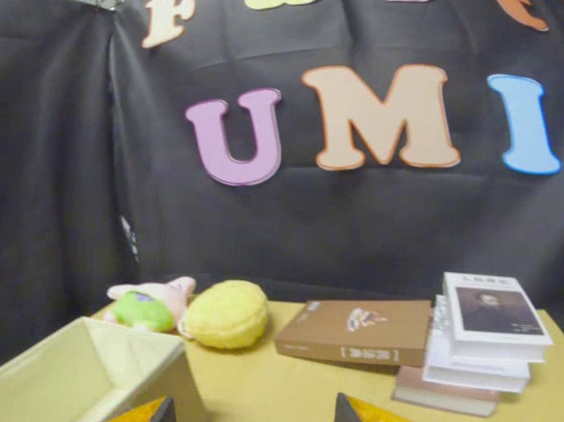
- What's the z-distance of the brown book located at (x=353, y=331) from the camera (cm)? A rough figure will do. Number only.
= 48
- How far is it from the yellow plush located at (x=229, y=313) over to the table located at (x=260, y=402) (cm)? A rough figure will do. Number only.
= 19
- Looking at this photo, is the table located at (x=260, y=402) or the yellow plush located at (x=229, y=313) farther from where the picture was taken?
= yellow plush
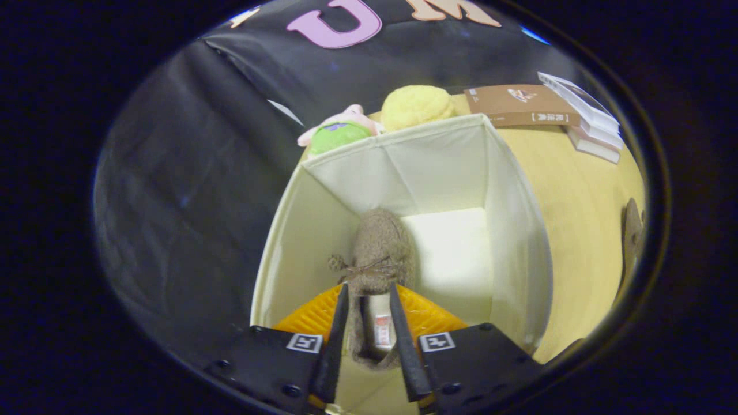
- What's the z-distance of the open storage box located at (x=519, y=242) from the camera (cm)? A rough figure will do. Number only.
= 10
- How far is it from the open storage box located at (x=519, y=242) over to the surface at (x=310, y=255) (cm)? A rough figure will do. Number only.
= 20
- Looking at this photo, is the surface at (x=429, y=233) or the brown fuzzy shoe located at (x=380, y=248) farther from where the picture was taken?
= surface at (x=429, y=233)
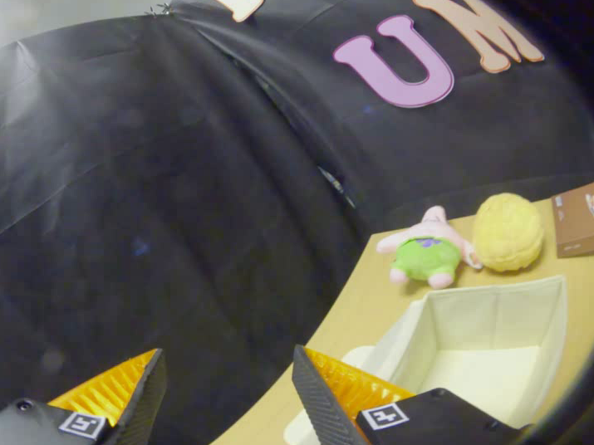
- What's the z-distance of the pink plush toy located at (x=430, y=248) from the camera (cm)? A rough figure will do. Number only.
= 49
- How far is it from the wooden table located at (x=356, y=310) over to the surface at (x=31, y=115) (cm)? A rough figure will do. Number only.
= 96
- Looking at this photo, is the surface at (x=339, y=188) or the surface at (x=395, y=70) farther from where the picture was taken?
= surface at (x=339, y=188)
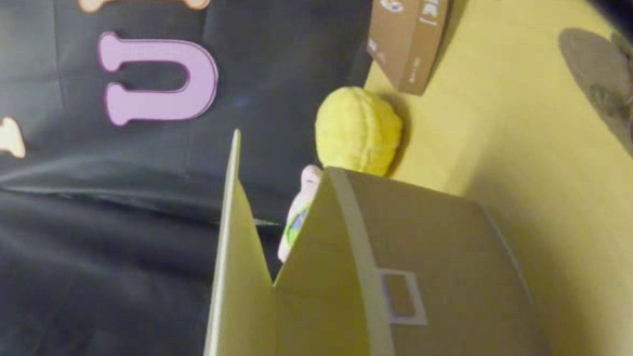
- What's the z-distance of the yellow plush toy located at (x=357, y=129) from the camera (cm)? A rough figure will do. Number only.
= 50
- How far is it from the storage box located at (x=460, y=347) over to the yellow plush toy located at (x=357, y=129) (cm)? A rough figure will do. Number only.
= 38
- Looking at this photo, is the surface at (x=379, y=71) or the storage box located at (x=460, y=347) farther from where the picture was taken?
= surface at (x=379, y=71)
